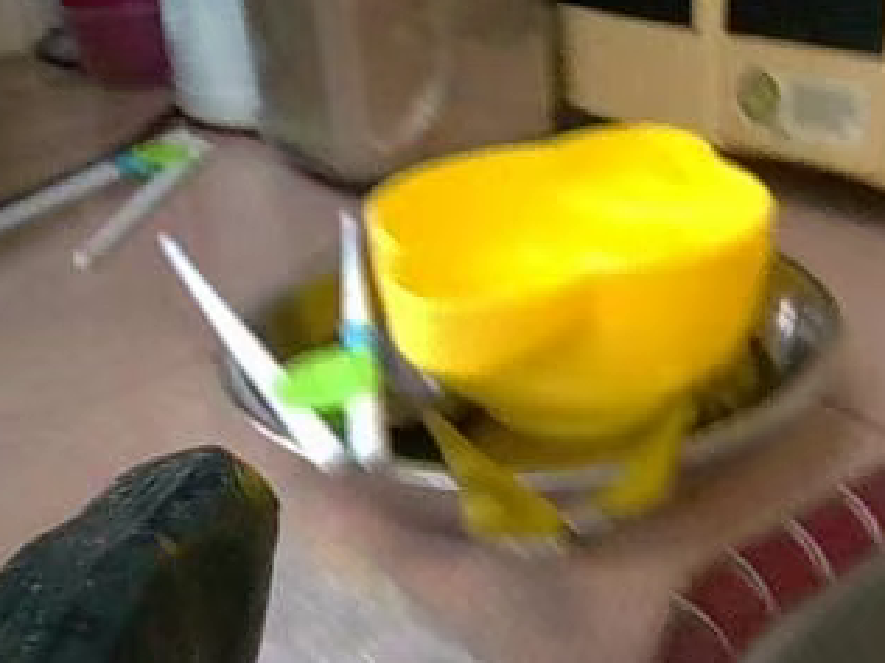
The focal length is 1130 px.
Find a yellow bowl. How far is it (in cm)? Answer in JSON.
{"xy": [609, 230], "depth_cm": 33.7}
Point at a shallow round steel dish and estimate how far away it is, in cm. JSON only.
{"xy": [796, 334], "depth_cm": 28.9}
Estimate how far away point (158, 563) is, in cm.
7.5
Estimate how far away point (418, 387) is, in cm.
26.1
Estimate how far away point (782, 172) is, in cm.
45.3
